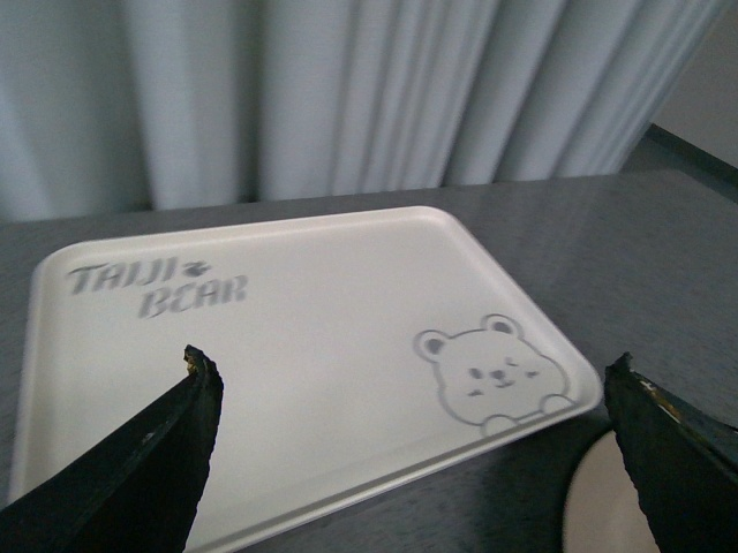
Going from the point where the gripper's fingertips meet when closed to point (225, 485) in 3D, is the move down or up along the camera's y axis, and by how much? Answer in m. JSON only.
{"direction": "down", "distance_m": 0.093}

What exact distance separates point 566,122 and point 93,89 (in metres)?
0.53

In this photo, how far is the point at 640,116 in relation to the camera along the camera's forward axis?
0.65 metres

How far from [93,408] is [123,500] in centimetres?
25.6

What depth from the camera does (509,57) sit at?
49.5cm

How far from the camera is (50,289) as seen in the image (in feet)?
1.12

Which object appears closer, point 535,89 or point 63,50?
point 63,50

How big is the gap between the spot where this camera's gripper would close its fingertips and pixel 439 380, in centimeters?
25.2

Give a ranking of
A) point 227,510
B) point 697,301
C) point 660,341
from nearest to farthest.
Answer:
point 227,510, point 660,341, point 697,301

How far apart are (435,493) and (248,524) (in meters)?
0.11

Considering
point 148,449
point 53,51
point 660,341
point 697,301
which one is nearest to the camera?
point 148,449

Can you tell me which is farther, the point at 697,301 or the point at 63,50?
the point at 697,301

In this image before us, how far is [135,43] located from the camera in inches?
13.85

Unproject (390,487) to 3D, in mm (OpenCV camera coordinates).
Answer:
(13, 120, 269)

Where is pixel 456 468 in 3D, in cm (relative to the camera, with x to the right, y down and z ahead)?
(5.6, 11.8, 29.2)

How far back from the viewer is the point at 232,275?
39.8 centimetres

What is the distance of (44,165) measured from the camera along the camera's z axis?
1.244 ft

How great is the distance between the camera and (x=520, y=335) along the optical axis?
0.40 m

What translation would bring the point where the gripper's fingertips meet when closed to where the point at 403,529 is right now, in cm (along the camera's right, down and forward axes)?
(1.0, 11.7, 15.6)

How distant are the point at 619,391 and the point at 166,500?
0.09 metres

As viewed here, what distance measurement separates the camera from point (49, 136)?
36.9 cm

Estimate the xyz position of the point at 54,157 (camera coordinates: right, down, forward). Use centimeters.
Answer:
(-26.3, -10.5, 38.1)

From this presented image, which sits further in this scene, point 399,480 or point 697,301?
point 697,301

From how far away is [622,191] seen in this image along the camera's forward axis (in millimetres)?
680

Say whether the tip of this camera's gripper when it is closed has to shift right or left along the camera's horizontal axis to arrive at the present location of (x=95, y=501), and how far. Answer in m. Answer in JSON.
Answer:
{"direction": "left", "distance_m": 0.046}

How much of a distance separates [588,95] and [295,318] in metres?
0.47

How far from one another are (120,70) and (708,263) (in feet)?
2.17
